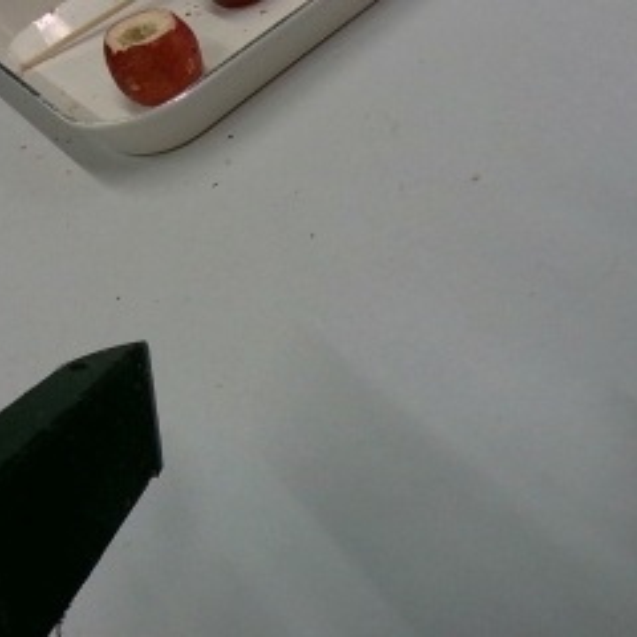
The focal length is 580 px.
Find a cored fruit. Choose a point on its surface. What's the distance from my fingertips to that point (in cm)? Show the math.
Where the fingertips would meet: at (426, 362), depth: about 11.2 cm
Cored fruit: at (152, 54), depth: about 18.1 cm
Forward = object depth - fingertip depth = 18.1 - 11.2 = 6.9 cm
Right of the fingertips: about -8.1 cm
Down from the fingertips: about -9.2 cm
Distance = sqrt(forward^2 + right^2 + down^2) = sqrt(6.9^2 + (-8.1)^2 + (-9.2)^2) = 14.1 cm
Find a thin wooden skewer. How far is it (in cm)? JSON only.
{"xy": [41, 59], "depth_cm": 23.2}
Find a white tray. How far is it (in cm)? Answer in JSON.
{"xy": [3, 25], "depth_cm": 24.4}
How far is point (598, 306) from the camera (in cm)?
12.5
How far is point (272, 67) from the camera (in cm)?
18.9
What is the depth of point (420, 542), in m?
0.11
